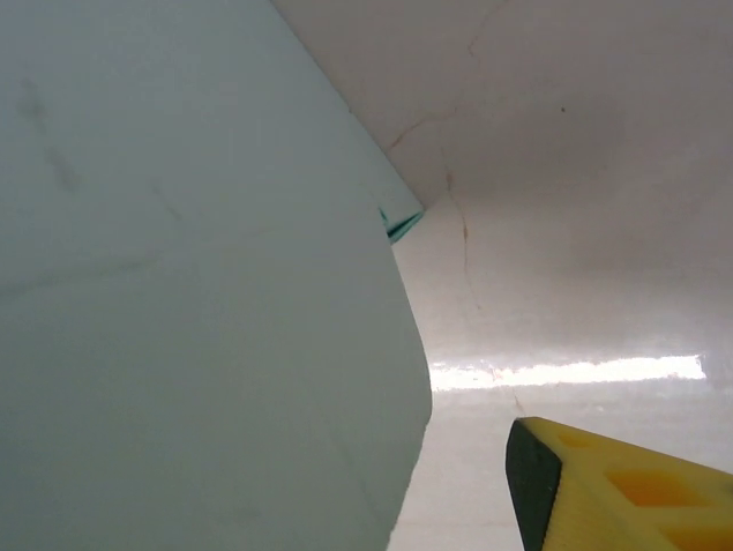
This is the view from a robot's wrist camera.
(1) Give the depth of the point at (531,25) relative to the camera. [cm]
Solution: 11.6 centimetres
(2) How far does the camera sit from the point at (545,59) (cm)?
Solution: 11.7 centimetres
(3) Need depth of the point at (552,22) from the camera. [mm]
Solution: 114 millimetres
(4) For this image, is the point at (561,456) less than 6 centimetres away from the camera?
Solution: nope
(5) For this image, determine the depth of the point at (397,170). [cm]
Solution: 13.9 centimetres
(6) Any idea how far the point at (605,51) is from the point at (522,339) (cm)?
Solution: 8.0 centimetres
